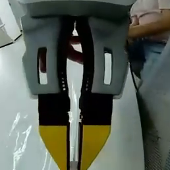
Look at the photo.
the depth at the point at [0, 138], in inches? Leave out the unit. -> 9.9
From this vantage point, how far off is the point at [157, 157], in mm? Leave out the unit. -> 178
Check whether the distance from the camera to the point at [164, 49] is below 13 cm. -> Nope
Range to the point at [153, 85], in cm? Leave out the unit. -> 24.7
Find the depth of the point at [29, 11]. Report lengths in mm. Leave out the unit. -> 92
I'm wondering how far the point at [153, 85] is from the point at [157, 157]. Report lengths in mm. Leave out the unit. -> 130
